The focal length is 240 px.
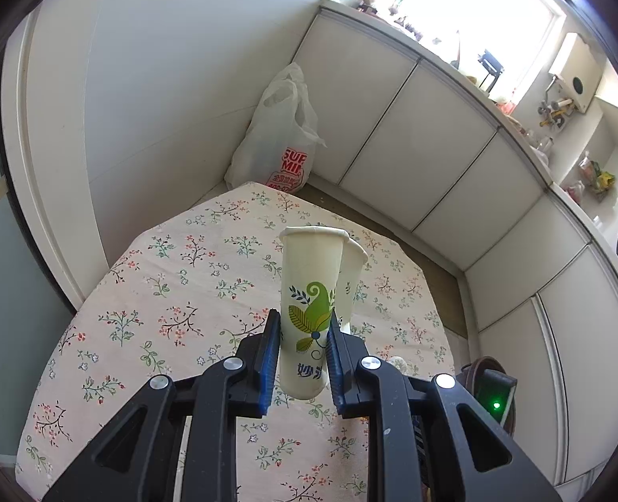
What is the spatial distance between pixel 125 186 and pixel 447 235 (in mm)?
1202

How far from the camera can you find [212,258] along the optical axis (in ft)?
1.079

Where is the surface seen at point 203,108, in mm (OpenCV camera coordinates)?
(-241, -332, 456)

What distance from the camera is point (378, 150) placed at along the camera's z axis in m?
0.870

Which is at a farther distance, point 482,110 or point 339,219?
point 482,110

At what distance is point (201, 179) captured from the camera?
2.187 feet

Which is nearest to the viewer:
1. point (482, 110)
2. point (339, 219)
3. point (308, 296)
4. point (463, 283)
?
point (308, 296)

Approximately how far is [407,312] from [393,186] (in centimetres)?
66.5

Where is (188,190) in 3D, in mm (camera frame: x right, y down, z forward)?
(-340, -175, 621)

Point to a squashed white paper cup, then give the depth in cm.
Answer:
[307,288], 9.9 cm

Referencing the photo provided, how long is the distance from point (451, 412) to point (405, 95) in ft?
3.096

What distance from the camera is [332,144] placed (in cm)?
90.1

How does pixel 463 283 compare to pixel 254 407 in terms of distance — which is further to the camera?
pixel 463 283

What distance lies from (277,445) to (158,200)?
1.811 feet

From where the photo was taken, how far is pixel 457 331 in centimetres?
90.5

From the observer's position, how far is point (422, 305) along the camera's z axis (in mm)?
468

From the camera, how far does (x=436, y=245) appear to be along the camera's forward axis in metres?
1.077

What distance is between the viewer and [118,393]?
6.36 inches
